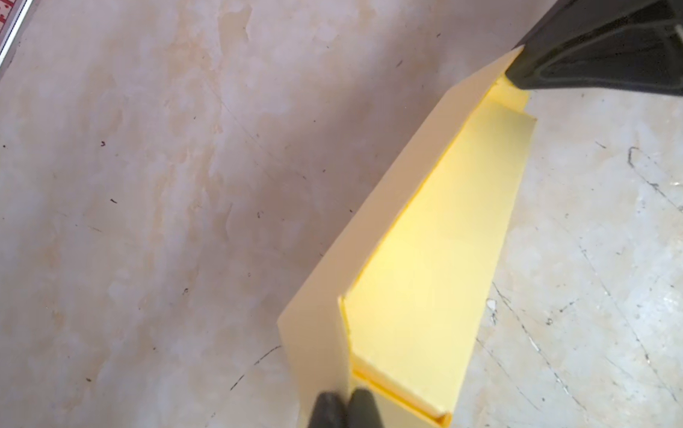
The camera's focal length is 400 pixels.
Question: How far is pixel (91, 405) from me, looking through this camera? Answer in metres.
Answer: Around 0.322 metres

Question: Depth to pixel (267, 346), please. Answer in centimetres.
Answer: Around 29.7 centimetres

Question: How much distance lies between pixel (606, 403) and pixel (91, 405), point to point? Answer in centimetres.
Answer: Around 35.8 centimetres

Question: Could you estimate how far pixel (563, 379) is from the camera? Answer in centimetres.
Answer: Around 25.8 centimetres

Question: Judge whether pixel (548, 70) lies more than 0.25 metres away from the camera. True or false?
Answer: False

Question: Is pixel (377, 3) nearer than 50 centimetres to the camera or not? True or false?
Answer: True

